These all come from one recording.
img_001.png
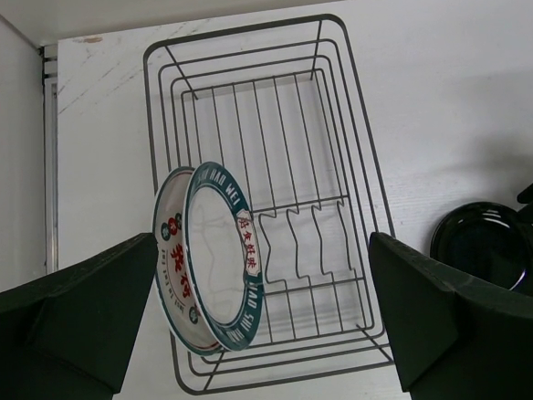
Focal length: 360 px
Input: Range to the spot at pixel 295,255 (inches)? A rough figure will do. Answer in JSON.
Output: {"value_in": 19}
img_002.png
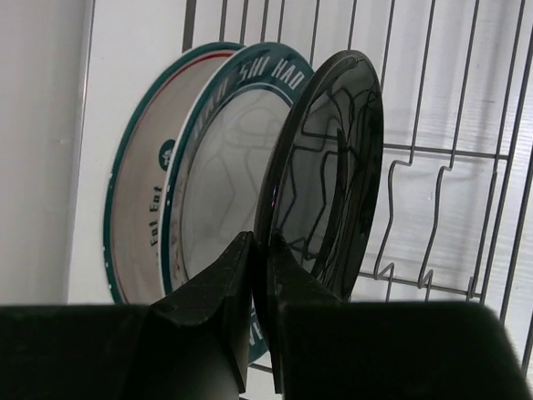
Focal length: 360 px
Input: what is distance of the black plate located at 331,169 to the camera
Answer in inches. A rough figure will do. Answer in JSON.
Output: {"value_in": 7}
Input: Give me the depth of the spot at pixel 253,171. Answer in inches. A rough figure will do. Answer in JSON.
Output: {"value_in": 9}
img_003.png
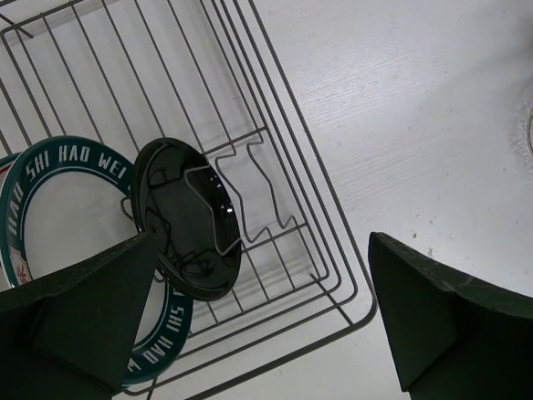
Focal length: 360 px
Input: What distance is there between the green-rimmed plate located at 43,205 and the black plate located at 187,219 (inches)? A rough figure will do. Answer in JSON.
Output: {"value_in": 4}
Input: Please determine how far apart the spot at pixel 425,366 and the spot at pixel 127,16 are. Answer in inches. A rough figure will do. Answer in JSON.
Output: {"value_in": 16}
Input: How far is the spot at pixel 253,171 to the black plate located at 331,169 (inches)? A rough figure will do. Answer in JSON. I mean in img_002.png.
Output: {"value_in": 2}
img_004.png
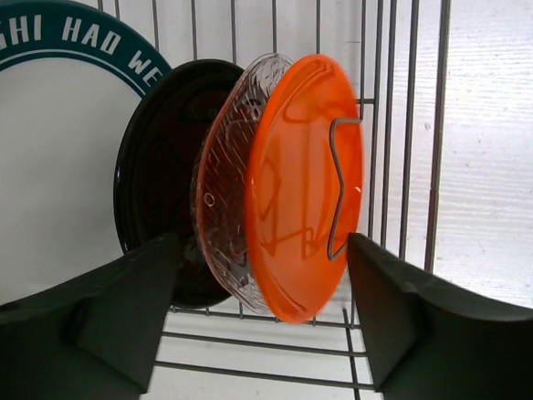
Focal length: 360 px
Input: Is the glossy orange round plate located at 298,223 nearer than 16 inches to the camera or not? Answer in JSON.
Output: {"value": true}
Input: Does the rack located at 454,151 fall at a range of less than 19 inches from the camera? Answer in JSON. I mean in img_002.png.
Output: {"value": true}
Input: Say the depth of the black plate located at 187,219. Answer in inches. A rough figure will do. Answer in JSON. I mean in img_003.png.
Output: {"value_in": 12}
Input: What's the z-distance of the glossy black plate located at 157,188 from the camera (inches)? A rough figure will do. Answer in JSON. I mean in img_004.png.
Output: {"value_in": 7}
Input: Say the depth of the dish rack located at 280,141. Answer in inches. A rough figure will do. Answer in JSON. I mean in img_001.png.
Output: {"value_in": 20}
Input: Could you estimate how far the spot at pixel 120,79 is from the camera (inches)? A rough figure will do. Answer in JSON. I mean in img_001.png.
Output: {"value_in": 22}
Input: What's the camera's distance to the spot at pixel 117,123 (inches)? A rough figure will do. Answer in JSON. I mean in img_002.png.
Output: {"value_in": 15}
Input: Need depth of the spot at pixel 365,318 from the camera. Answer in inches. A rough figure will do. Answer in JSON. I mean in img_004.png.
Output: {"value_in": 5}
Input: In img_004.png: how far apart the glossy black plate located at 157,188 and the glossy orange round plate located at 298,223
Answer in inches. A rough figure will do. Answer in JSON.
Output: {"value_in": 3}
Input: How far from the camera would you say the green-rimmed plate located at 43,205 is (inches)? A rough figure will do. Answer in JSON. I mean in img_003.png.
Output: {"value_in": 10}
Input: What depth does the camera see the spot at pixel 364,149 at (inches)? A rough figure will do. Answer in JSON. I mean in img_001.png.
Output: {"value_in": 20}
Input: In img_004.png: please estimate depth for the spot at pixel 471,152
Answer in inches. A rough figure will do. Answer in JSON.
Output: {"value_in": 10}
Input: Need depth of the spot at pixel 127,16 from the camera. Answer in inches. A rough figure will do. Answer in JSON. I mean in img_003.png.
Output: {"value_in": 15}
